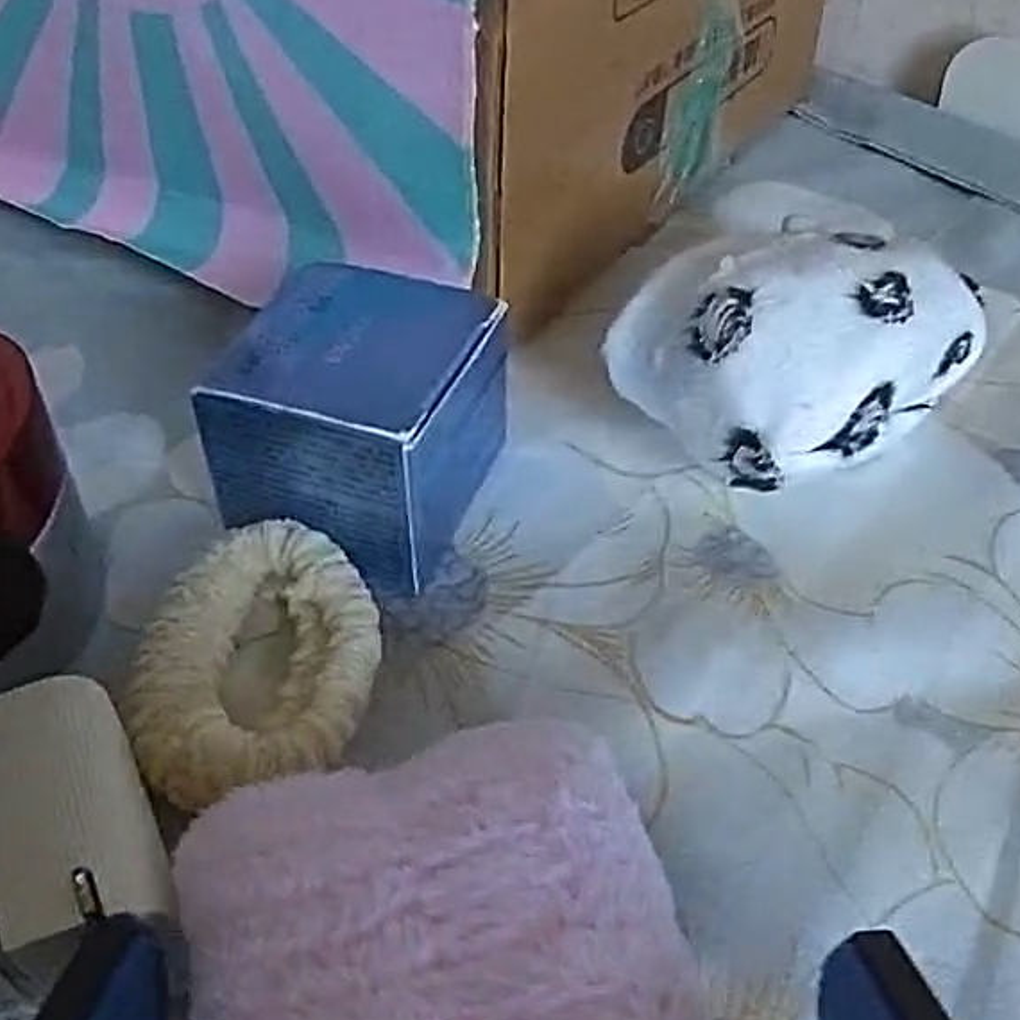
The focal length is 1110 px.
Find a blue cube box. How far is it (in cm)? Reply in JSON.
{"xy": [351, 428], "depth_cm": 15.1}
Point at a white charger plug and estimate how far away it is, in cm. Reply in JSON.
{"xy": [38, 831], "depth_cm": 11.9}
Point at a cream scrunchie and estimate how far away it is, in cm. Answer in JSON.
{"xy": [262, 670], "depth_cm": 15.7}
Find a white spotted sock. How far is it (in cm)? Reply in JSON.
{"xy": [799, 348], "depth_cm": 16.1}
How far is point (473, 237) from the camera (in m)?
0.176
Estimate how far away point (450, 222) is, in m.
0.176
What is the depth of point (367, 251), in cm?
18.9
